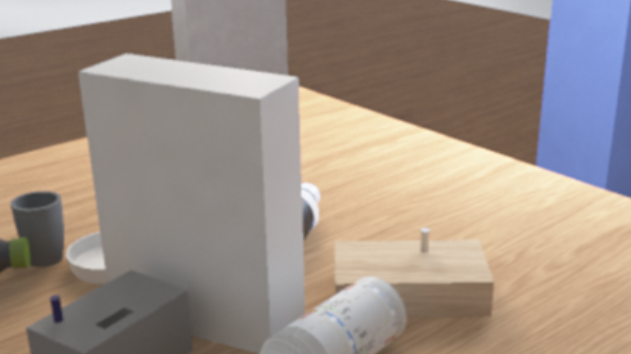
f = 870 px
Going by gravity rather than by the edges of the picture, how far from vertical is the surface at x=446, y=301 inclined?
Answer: 0°
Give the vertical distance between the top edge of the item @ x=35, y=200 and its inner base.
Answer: 6 cm
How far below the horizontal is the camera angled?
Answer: 23°
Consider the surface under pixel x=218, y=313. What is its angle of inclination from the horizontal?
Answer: 90°
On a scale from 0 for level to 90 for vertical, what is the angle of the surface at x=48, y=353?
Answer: 90°
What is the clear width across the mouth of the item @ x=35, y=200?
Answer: 4 cm
